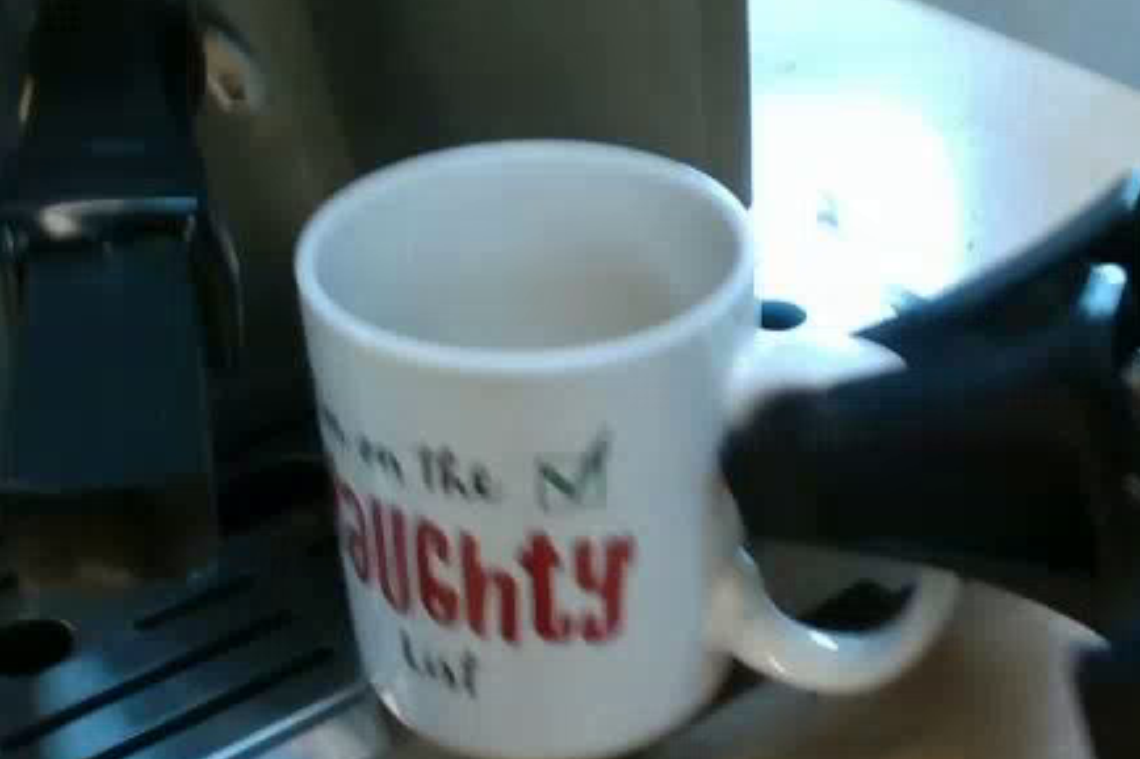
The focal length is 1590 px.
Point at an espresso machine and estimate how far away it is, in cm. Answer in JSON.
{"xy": [56, 697], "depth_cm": 32.3}
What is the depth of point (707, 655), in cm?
31.1
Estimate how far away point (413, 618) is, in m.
0.293
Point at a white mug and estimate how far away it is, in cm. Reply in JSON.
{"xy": [566, 628], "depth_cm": 28.6}
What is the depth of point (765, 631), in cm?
30.8
